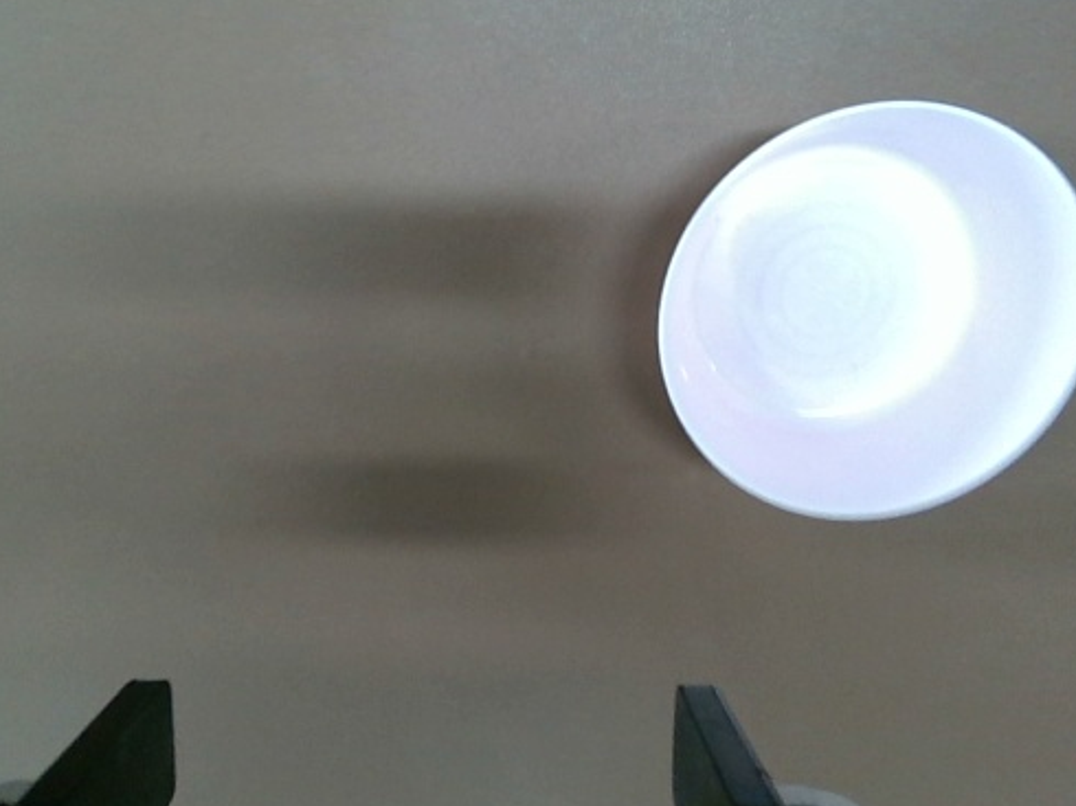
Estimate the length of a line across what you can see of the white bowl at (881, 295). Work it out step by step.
True span ≈ 12.1 cm
Edge pixels: (790, 130), (970, 489)
Span in pixels = √((970 - 790)² + (489 - 130)²) = 402 px
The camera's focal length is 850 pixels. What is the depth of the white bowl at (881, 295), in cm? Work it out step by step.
Distance = focal length · true span / span in pixels = 850 · 12.1 / 402 = 25.6 cm
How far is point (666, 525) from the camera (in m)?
0.315
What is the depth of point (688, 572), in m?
0.320
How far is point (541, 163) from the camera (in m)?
0.278
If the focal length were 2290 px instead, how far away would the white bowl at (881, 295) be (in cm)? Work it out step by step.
Distance = focal length · true span / span in pixels = 2290 · 12.1 / 402 = 68.9 cm
